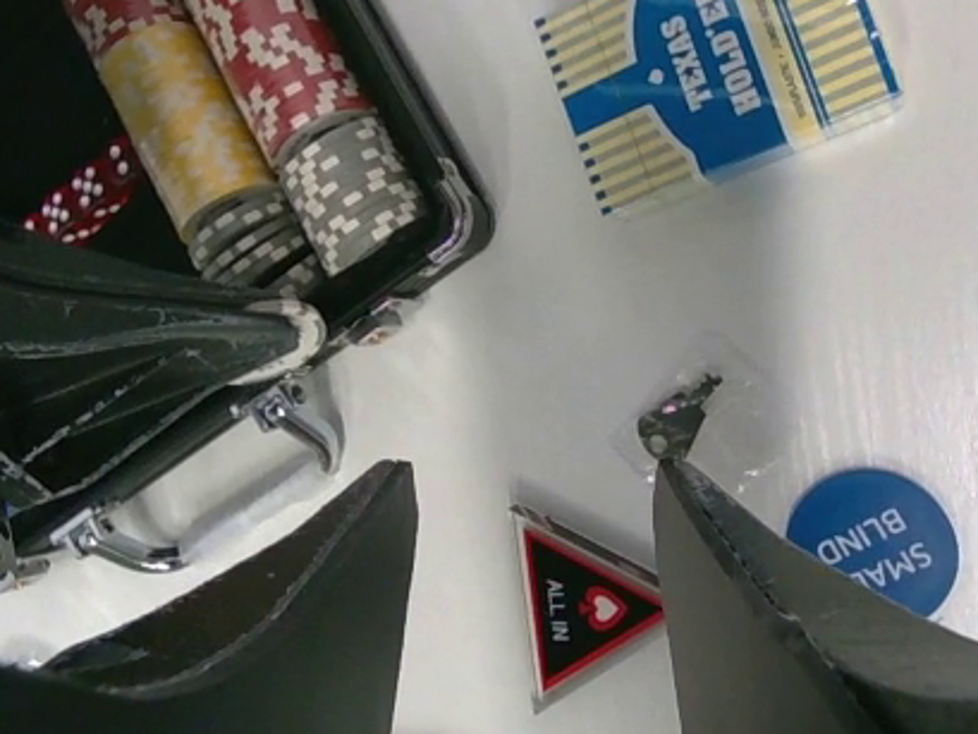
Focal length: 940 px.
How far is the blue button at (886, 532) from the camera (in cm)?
26.3
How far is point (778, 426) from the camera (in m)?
0.287
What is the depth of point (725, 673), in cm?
9.6
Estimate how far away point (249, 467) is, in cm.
36.1
